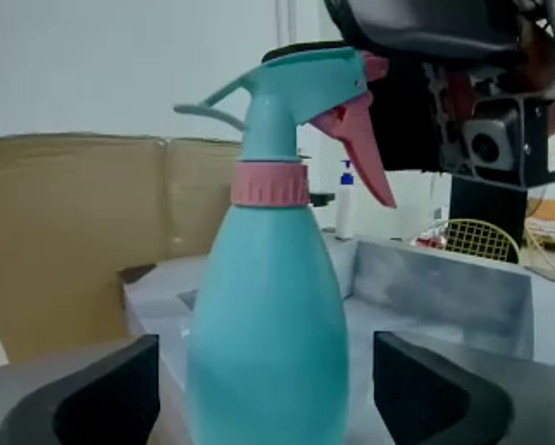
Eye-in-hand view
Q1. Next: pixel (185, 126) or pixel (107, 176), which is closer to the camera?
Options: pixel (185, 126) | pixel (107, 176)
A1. pixel (107, 176)

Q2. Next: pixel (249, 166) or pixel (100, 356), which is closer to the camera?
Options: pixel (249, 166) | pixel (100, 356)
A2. pixel (100, 356)

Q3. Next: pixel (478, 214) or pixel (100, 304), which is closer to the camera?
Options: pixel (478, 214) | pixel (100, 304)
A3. pixel (100, 304)

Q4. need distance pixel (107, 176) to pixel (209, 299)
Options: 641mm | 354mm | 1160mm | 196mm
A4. 354mm

